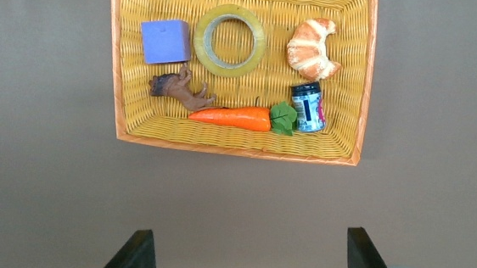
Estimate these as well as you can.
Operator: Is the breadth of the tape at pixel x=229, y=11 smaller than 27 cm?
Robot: Yep.
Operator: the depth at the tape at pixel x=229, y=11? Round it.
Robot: 50 cm.
